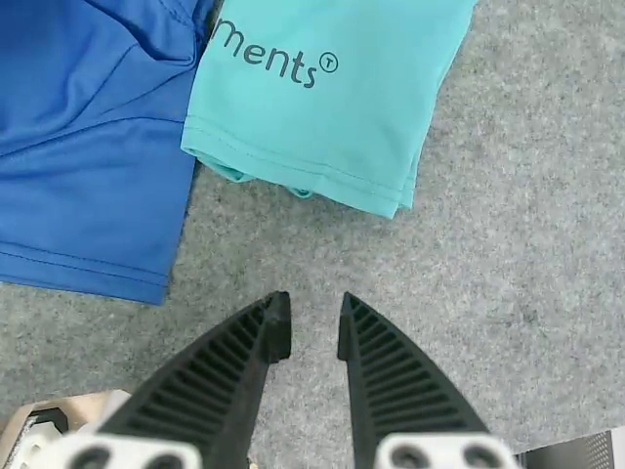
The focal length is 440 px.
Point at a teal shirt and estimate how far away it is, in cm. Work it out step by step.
Pixel: (322, 106)
Opposite edges: (203, 56), (434, 109)
Size in pixels = √((434 - 203)² + (109 - 56)²) = 237 px
Real size ≈ 13.5 cm
Distance from the camera = focal length · real size / size in pixels = 440 · 13.5 / 237 = 25.1 cm
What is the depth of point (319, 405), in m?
0.280
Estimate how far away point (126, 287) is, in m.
0.244
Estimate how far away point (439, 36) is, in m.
0.263
